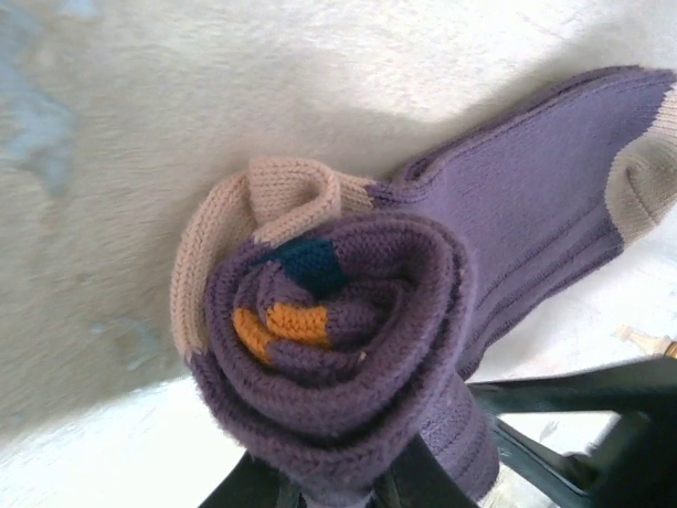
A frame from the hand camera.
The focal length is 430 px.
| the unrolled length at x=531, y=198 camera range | 133mm |
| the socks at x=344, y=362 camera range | 67mm |
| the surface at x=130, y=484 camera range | 96mm |
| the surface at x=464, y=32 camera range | 104mm |
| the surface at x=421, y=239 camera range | 76mm |
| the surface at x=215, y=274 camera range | 77mm |
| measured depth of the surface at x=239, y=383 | 68mm |
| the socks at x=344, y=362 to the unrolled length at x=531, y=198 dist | 94mm |
